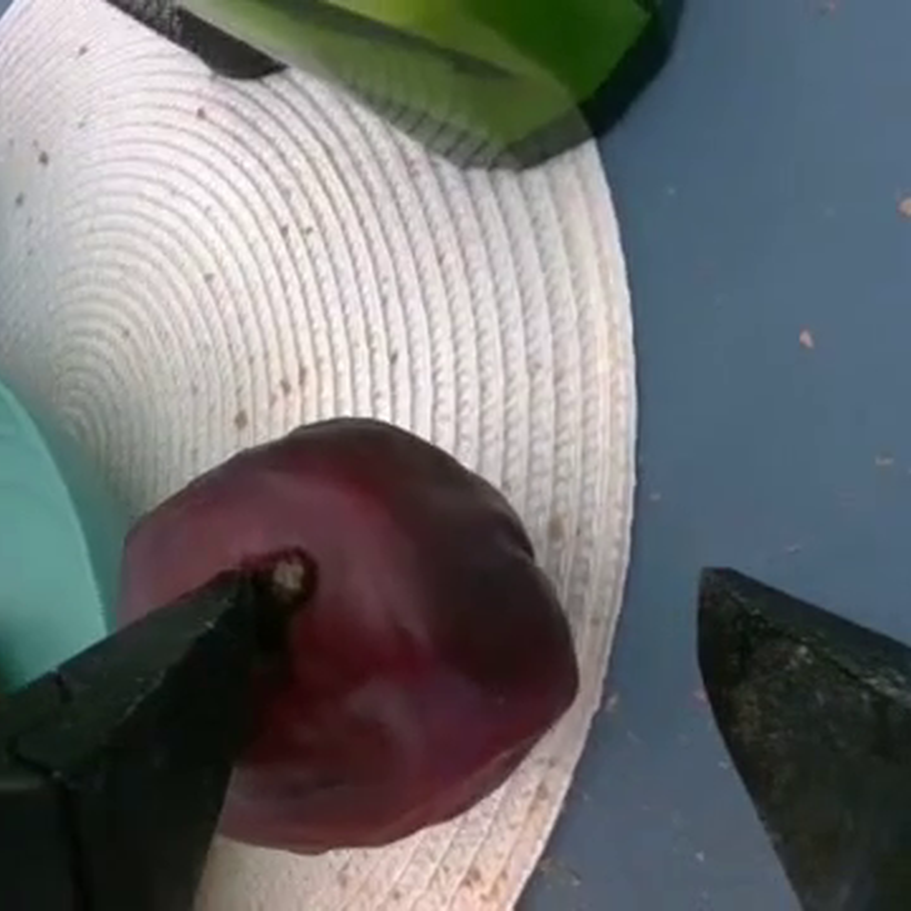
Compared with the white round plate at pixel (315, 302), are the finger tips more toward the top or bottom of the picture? bottom
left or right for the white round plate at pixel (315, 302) left
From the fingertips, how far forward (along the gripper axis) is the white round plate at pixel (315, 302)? about 106 mm
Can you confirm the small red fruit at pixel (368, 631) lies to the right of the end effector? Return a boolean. false
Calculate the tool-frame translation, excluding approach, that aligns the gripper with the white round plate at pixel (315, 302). 30 mm left, 21 mm up
